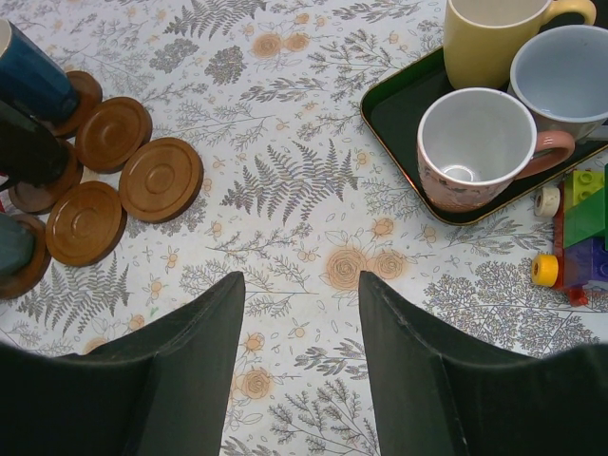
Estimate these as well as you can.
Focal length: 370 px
**Suppose the cup and a cup placed at the exact middle of the image trade positions. Which way does the cup travel, right or left?**
right

**Turning the photo 90 degrees so its right edge becomes the bottom, would the cup be below or above the gripper?**
below

